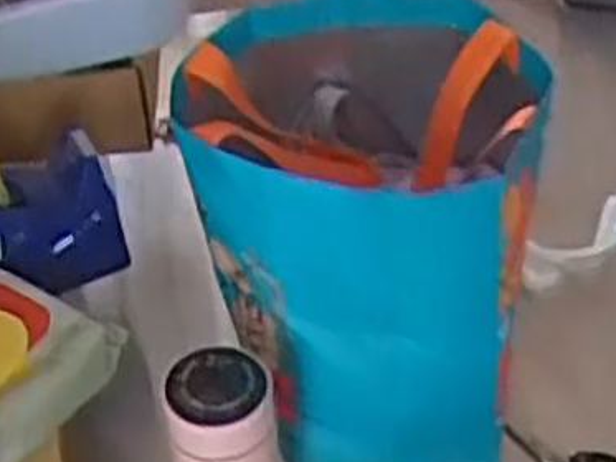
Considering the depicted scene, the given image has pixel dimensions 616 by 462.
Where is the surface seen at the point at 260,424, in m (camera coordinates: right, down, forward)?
(-0.027, 0.111, 0.695)

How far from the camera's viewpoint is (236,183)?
0.688m

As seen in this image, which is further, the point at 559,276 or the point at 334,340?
the point at 559,276

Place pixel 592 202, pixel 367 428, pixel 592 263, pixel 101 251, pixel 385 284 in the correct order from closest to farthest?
1. pixel 385 284
2. pixel 367 428
3. pixel 101 251
4. pixel 592 263
5. pixel 592 202

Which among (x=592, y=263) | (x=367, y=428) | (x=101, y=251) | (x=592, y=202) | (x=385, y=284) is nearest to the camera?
(x=385, y=284)

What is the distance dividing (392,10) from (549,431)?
0.294 metres

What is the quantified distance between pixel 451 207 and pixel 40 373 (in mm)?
272

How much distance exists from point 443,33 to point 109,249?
0.276 m

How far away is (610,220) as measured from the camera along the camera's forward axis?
99.1cm

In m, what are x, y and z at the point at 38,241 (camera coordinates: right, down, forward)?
(-0.191, 0.008, 0.856)

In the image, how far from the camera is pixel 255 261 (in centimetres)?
71.3

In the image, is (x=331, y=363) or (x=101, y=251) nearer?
(x=331, y=363)

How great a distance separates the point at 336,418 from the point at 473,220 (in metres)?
0.180

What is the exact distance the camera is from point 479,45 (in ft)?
2.390

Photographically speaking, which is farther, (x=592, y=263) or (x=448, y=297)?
(x=592, y=263)

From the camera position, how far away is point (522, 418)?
0.812 metres

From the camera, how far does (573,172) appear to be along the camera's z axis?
1.083 meters

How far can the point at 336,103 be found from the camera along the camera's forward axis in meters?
0.872

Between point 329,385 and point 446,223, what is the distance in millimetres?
148

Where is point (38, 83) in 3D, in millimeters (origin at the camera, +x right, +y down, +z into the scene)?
(-214, -118, 955)

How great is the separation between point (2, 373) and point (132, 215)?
0.863ft

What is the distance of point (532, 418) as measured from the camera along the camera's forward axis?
0.814 m

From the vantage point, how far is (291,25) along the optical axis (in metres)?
0.826
